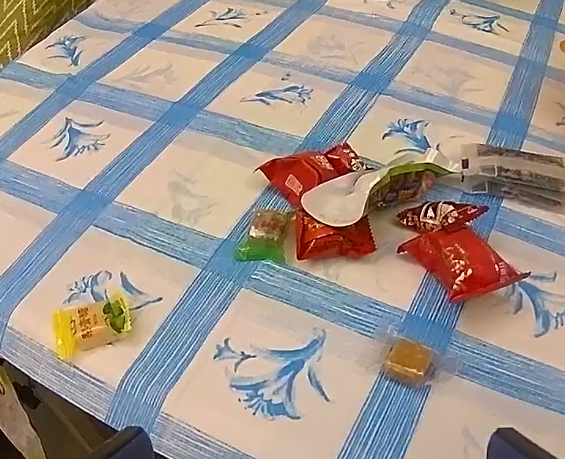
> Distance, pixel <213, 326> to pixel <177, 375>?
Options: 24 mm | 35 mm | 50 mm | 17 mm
35 mm
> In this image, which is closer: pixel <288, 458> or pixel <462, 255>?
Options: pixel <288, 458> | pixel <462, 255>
pixel <288, 458>
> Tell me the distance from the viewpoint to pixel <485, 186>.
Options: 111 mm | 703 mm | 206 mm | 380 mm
380 mm
